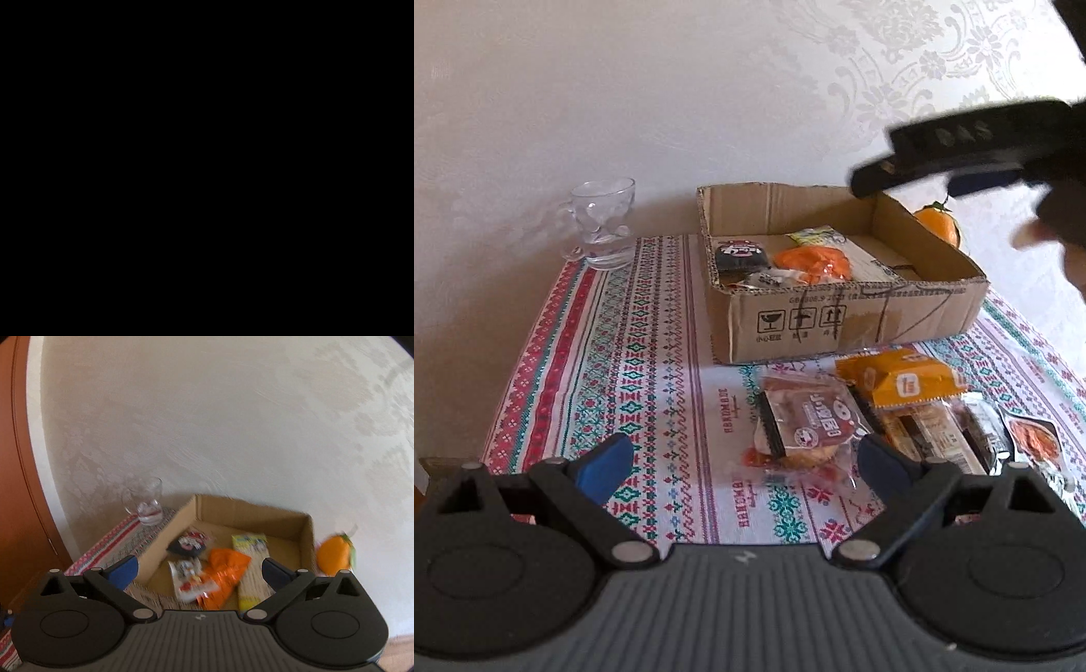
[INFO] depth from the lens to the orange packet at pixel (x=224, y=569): 29 centimetres
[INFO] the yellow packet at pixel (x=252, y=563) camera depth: 30 centimetres
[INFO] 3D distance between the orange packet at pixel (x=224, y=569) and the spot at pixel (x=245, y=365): 36 centimetres
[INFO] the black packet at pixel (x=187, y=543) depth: 34 centimetres
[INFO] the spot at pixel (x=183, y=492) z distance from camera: 45 centimetres
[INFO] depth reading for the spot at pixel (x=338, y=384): 21 centimetres
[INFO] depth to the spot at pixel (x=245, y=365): 26 centimetres
